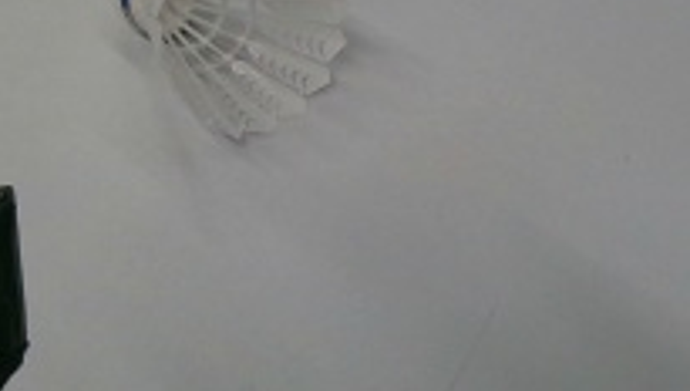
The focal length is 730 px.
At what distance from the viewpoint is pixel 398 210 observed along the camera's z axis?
7.54 inches

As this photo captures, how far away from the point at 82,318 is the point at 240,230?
0.045 meters

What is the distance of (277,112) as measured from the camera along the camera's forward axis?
0.715 feet

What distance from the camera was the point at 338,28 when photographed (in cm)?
22.3

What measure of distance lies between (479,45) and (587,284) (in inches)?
3.52

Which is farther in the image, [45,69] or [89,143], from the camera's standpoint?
[45,69]

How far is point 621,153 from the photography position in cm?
19.8

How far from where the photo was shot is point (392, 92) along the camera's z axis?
220 millimetres

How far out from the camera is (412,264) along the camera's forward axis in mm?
181

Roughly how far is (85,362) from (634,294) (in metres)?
0.127

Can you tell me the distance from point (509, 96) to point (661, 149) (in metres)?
0.043

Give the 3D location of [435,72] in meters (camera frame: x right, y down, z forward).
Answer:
(0.027, -0.038, 0.224)

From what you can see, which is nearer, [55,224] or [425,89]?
[55,224]

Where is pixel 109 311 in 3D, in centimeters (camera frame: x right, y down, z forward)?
(-5.8, 2.8, 17.8)

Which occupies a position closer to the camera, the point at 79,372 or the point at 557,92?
the point at 79,372

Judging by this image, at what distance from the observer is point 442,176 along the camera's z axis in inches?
7.78

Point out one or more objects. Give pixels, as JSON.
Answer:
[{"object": "shuttlecock", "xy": [240, 18]}]

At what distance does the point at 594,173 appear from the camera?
0.637 feet
